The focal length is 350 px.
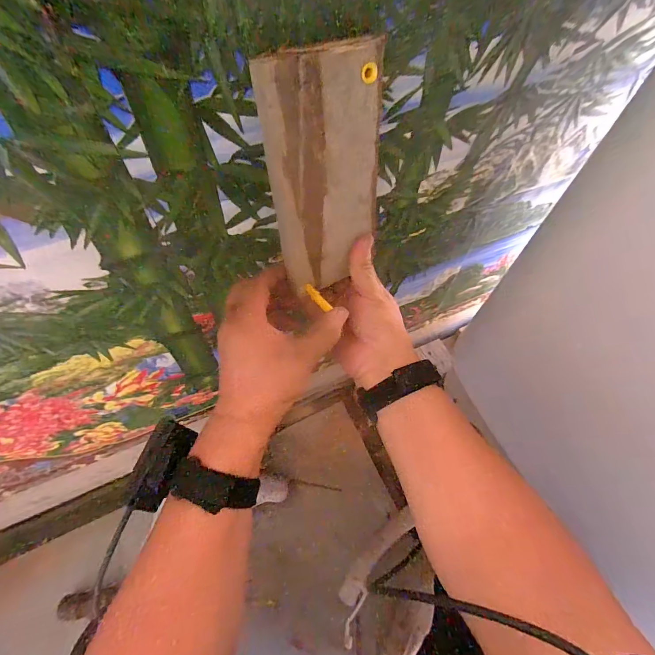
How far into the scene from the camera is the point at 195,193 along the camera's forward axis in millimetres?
272

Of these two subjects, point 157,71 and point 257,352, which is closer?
point 157,71

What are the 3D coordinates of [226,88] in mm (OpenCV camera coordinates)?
(-65, -154, 223)

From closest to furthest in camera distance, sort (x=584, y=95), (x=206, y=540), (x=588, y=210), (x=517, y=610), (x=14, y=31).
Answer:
(x=14, y=31) → (x=517, y=610) → (x=206, y=540) → (x=588, y=210) → (x=584, y=95)

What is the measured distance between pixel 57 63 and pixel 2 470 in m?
0.55

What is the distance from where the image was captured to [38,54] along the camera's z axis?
176 millimetres

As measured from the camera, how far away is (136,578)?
0.770 feet

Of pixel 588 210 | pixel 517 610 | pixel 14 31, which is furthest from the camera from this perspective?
pixel 588 210

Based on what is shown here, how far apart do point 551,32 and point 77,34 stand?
0.35 metres

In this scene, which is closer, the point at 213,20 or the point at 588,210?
the point at 213,20

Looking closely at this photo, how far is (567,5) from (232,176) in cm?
30.5

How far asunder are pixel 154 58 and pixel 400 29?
163 mm

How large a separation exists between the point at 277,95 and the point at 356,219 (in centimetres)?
12.1

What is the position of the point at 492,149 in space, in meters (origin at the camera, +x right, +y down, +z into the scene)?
(0.180, -0.194, 0.378)

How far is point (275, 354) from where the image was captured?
27.6 cm

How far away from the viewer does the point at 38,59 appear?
17.8 cm

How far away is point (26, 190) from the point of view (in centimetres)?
22.0

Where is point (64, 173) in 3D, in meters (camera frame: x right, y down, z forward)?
(-0.167, -0.098, 0.220)

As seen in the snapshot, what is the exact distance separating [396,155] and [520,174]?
211 mm

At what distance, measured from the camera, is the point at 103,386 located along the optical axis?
1.371 ft

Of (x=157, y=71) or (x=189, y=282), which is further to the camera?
(x=189, y=282)

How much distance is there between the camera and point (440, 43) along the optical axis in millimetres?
263

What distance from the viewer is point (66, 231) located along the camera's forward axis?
0.822 ft
